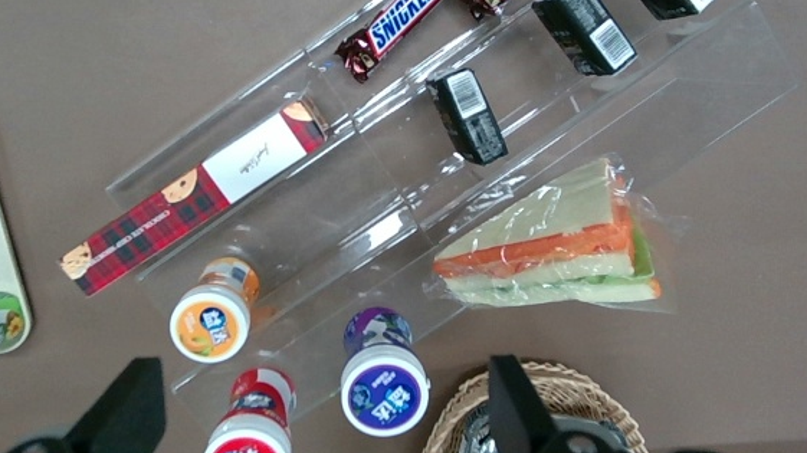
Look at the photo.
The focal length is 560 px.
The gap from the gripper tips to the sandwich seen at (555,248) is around 22.4 cm.
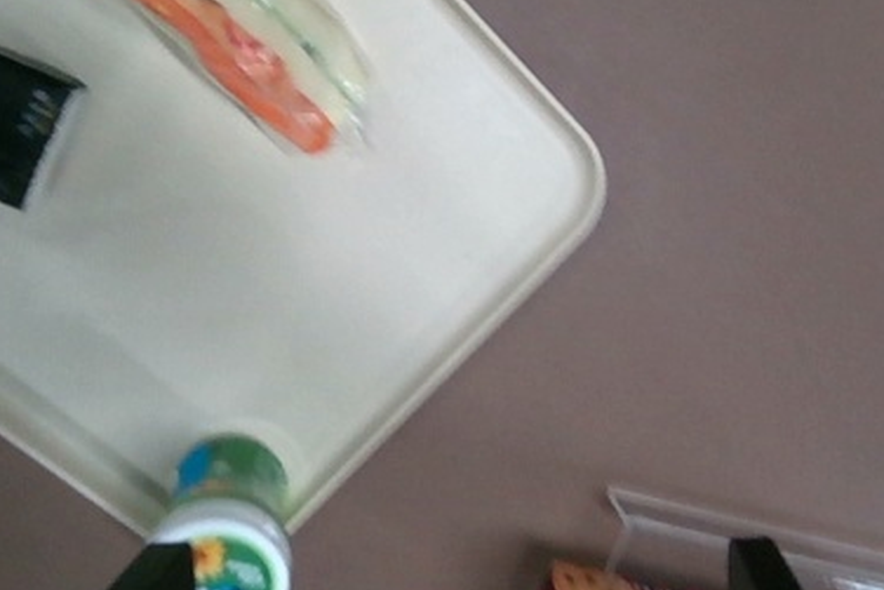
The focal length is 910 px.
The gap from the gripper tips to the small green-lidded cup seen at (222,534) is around 21.3 cm.
